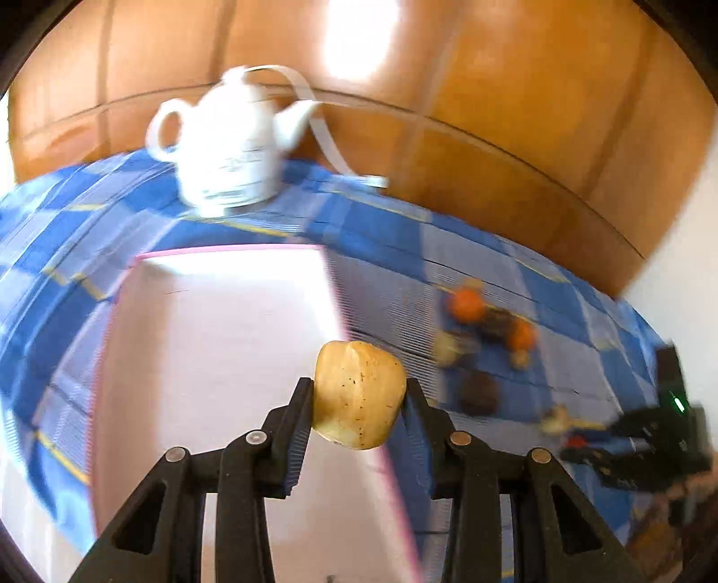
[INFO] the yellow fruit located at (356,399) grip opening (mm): 36
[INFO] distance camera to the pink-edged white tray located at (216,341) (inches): 7.8
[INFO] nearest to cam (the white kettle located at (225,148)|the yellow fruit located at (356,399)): yellow fruit
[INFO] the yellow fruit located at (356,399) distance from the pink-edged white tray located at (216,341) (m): 0.150
